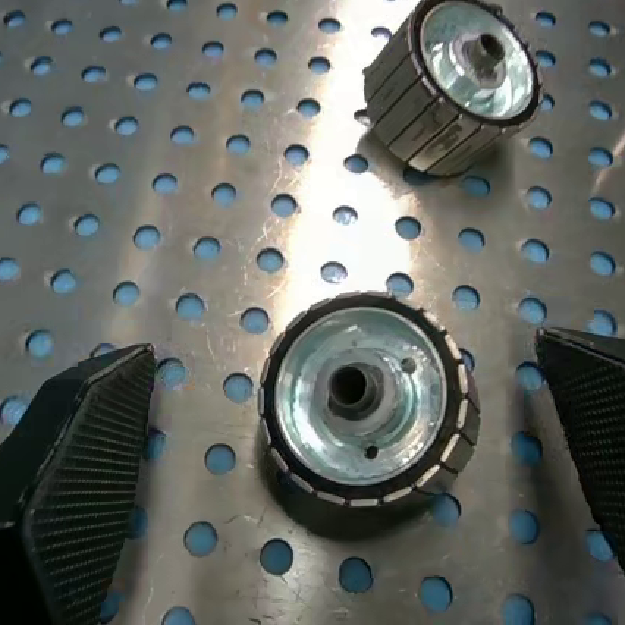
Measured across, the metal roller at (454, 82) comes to 1.5 inches.
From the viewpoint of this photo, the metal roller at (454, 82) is 4.9 inches away.
